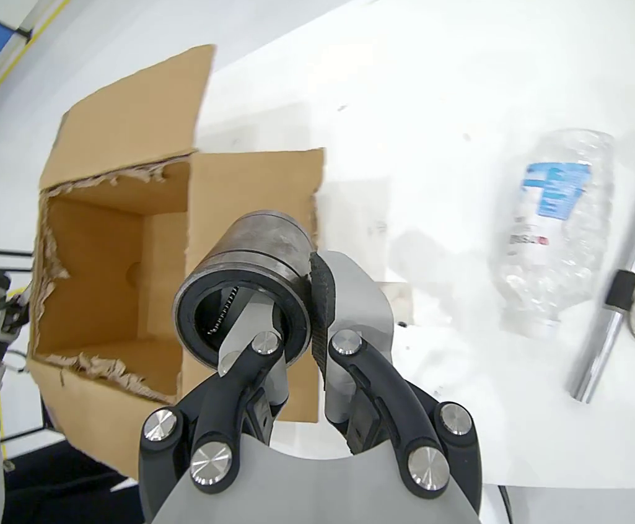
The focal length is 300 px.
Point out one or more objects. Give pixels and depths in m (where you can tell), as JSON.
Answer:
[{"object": "metal sleeve", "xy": [253, 249]}, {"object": "thin polished steel rod", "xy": [633, 267], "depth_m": 0.232}]

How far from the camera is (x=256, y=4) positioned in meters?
1.359

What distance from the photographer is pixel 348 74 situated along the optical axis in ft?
1.285

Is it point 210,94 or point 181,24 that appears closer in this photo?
point 210,94

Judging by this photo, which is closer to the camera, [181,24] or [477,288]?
[477,288]

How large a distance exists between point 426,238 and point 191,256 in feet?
0.801

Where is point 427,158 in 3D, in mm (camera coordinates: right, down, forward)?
(125, -118, 338)

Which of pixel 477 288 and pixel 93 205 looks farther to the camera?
pixel 93 205

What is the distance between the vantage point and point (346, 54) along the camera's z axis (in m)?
0.394

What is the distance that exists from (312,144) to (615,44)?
1.158 ft

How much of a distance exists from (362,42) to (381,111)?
106 millimetres

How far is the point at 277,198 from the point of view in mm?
251

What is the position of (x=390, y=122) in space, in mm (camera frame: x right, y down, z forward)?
(87, -170, 361)

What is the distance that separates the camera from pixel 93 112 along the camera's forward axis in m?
0.365

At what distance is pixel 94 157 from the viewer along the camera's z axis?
1.145 ft

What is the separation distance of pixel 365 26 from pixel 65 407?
0.618 m

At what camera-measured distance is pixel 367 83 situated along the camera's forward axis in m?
0.379

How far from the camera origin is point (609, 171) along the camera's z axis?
0.215 metres
